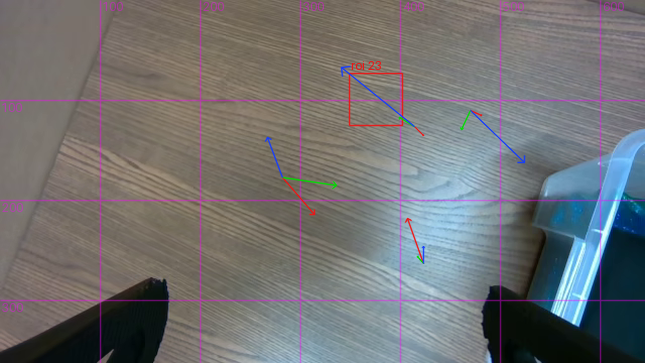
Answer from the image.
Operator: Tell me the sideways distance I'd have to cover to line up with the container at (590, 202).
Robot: Right: 21.9 centimeters.
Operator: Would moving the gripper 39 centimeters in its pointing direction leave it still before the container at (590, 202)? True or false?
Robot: False.
